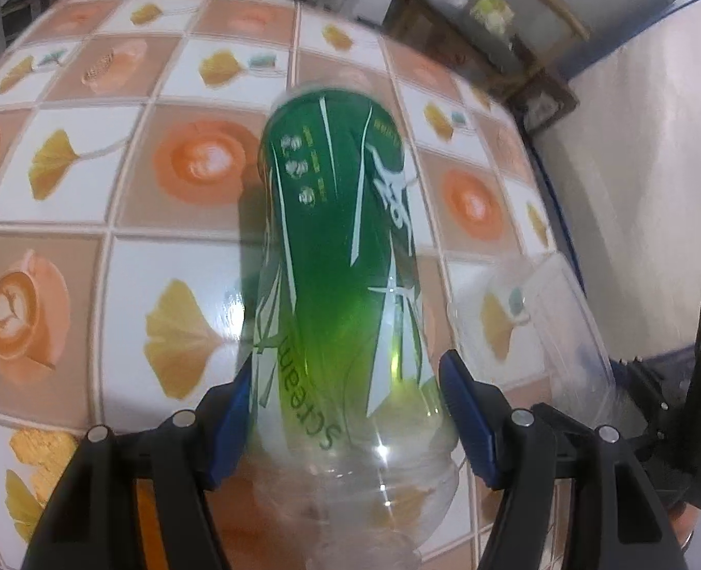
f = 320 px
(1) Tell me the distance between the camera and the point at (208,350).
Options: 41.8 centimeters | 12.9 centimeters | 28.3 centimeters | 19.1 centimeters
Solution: 12.9 centimeters
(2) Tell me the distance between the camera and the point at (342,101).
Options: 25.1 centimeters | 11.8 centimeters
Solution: 11.8 centimeters
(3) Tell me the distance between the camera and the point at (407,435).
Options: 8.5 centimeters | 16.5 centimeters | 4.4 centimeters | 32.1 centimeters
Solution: 8.5 centimeters
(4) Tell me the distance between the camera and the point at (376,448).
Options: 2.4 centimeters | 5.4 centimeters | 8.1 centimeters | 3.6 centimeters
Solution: 8.1 centimeters
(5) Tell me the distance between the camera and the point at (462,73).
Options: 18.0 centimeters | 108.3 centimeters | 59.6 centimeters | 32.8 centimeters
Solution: 108.3 centimeters
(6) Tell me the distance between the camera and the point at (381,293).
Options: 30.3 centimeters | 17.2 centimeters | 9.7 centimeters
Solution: 9.7 centimeters
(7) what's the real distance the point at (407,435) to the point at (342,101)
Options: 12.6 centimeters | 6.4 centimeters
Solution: 12.6 centimeters
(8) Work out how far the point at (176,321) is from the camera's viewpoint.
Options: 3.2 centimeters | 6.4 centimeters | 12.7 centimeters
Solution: 12.7 centimeters
